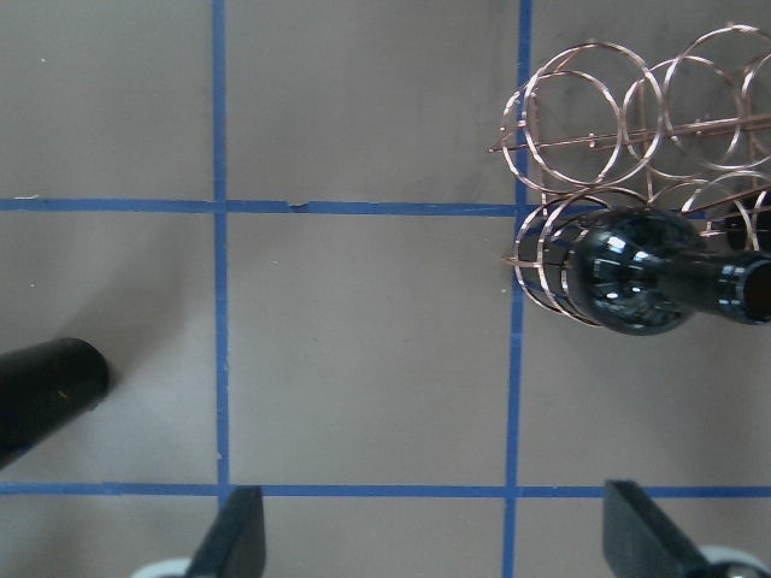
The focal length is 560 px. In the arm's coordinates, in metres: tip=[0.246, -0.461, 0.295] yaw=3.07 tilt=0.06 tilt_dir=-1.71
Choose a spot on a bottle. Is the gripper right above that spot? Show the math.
Bottle: at (641, 270)
Spot straight below the gripper: (402, 346)
Offset right in the image ≈ 0.118 m
Offset up in the image ≈ 0.063 m
Image right, in the arm's axes = (cos(yaw), sin(yaw)) = (cos(3.07), sin(3.07)) = (-0.997, 0.072)
Image up, in the arm's axes = (-sin(yaw), cos(yaw)) = (-0.072, -0.997)
Move = offset right · image right + offset up · image up = 0.118 · (-0.997, 0.072) + 0.063 · (-0.072, -0.997) = (-0.122, -0.054) m
New position = tip + move = (0.246, -0.461) + (-0.122, -0.054) = (0.124, -0.515) m
Length of the move = √((-0.122)² + (-0.054)²) = 0.133 m
Lined up (within 0.02 m)? 0.133 ≥ 0.02, so no
